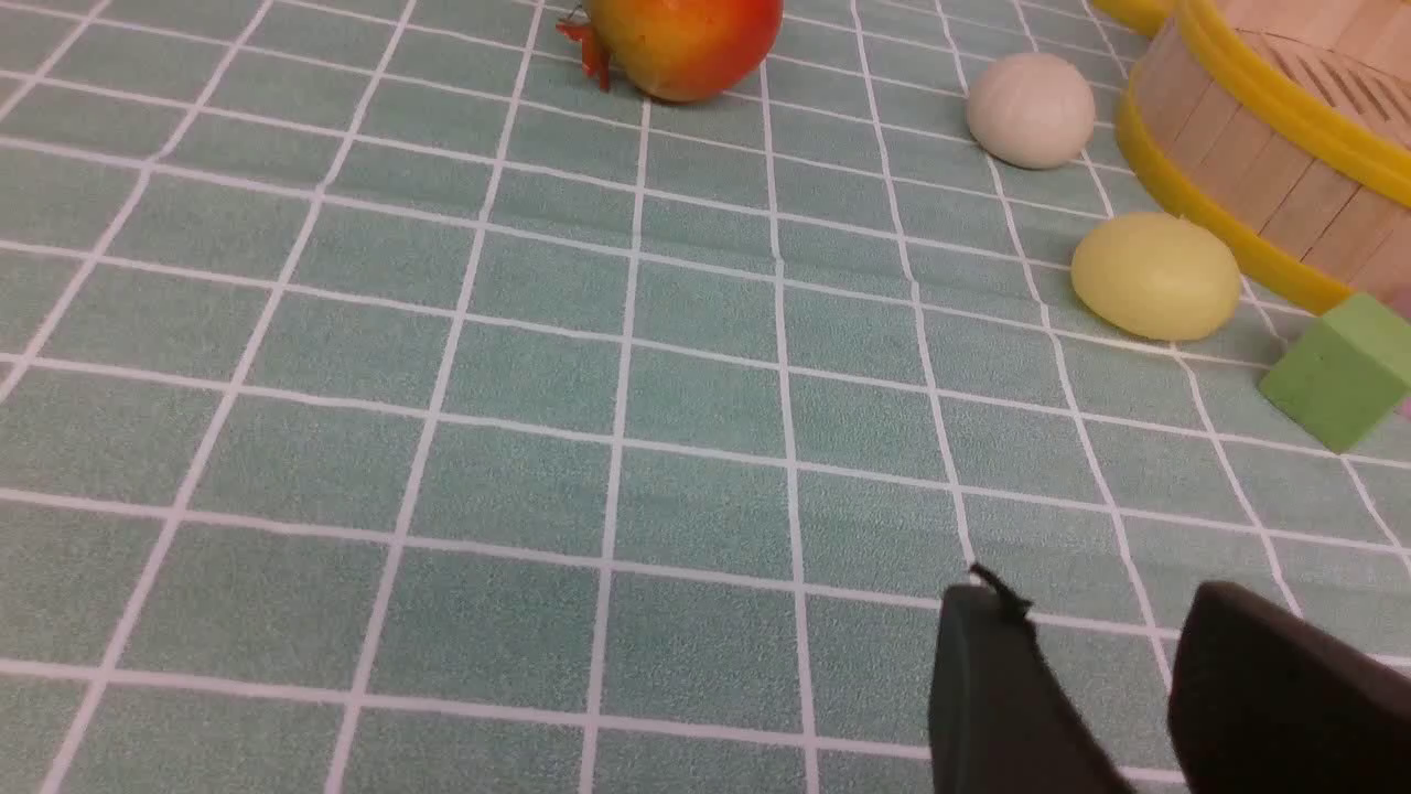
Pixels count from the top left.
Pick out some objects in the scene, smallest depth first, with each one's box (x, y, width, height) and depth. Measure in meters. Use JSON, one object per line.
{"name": "green block", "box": [1259, 293, 152, 160], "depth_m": 0.326}
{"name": "yellow potato", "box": [1071, 213, 169, 129], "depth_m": 0.343}
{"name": "round wooden basket", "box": [1117, 0, 294, 313], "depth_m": 0.378}
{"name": "pale pink ball", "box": [967, 53, 129, 116], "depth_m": 0.407}

